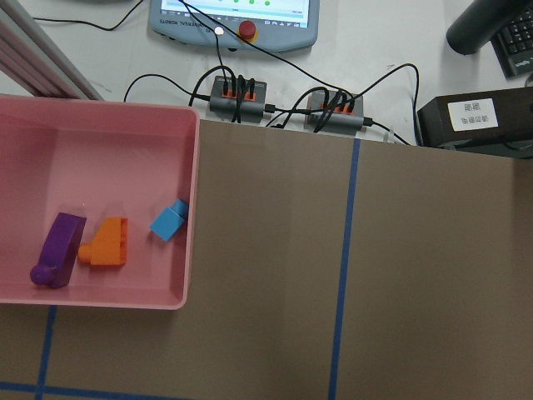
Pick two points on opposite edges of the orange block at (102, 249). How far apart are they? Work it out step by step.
True size ~ 5.2 cm
Endpoints: (102, 225), (102, 265)
Size in pixels = 265 - 225 = 40 px
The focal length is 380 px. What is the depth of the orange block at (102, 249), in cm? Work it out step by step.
Depth = focal length * true size / size in pixels = 380 * 5.2 / 40 = 49.4 cm
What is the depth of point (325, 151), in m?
0.582
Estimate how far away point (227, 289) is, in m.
0.544
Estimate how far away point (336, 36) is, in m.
0.728
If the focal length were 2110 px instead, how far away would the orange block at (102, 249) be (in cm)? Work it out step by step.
Depth = focal length * true size / size in pixels = 2110 * 5.2 / 40 = 274.3 cm
